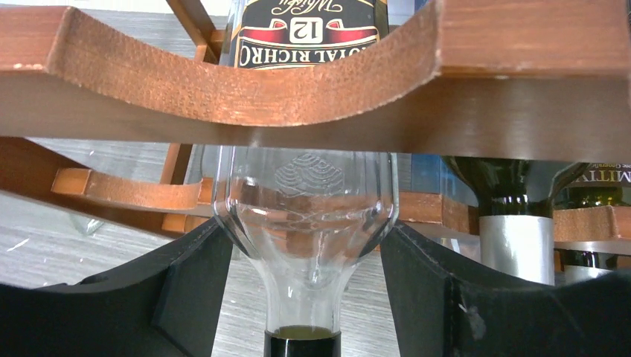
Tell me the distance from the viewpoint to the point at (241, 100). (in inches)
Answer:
3.0 in
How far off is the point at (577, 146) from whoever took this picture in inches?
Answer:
2.7 in
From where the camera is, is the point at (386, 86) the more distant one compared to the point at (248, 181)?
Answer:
nope
